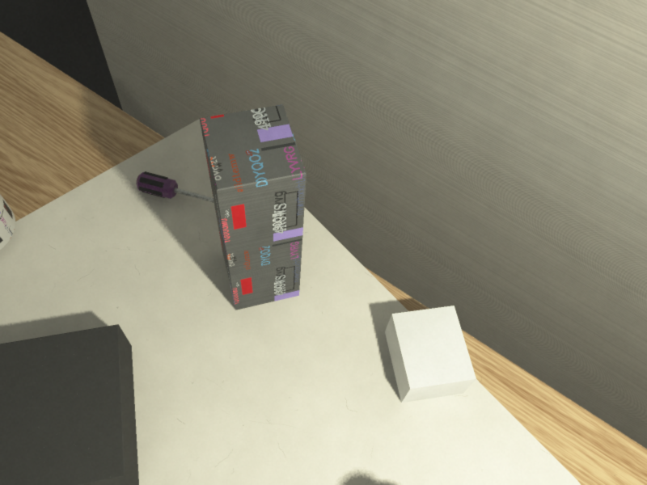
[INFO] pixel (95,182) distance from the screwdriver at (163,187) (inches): 3.3
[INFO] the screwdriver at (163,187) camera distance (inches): 24.5
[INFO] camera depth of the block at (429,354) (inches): 20.5
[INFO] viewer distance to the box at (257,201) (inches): 16.9
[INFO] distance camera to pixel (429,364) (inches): 20.3
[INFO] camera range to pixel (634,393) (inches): 40.1
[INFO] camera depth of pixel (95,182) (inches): 25.3
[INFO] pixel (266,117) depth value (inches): 17.3
